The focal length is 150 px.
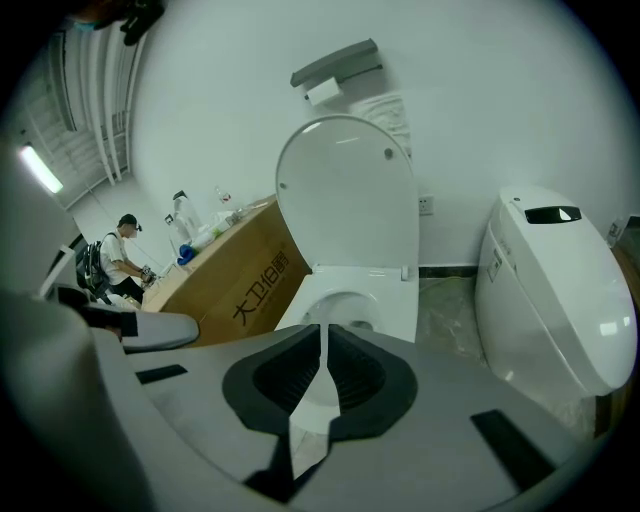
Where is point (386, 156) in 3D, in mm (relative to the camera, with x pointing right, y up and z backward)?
(122, 177, -246)

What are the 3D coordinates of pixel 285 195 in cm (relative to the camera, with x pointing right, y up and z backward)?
(-10.1, 15.5, -40.7)

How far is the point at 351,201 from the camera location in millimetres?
334

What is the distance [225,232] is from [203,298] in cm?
33.8

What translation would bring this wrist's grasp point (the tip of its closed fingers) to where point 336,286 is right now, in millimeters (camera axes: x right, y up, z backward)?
(52, -55, -338)

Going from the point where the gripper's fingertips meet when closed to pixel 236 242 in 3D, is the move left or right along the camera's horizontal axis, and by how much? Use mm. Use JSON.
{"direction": "left", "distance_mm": 289}

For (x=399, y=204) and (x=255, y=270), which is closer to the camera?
(x=399, y=204)

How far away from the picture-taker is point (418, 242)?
31.1 cm

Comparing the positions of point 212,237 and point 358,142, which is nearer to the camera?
point 358,142

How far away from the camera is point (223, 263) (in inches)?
17.55

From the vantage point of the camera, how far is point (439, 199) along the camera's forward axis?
496 mm

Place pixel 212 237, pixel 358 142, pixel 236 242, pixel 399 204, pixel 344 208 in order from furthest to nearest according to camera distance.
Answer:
pixel 212 237, pixel 236 242, pixel 344 208, pixel 399 204, pixel 358 142

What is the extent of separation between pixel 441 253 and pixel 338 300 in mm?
573

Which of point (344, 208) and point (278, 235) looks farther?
point (278, 235)

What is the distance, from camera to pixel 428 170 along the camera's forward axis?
17.63 inches

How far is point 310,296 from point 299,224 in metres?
0.223

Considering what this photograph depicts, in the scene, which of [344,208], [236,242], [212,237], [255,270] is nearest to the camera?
[344,208]

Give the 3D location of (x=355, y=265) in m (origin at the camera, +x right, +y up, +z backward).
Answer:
(0.102, -0.045, -0.446)

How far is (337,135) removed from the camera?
0.260 metres

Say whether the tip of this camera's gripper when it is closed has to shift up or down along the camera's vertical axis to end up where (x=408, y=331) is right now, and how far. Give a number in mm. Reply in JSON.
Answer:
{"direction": "down", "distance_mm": 122}

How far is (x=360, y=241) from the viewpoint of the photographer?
1.271ft

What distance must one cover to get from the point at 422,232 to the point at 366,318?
0.460 m

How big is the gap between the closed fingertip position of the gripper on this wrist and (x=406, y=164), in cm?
29.9

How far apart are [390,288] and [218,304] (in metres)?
0.517

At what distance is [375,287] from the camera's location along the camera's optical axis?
383 mm

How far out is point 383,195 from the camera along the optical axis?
0.957 feet

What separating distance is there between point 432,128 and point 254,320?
0.931m
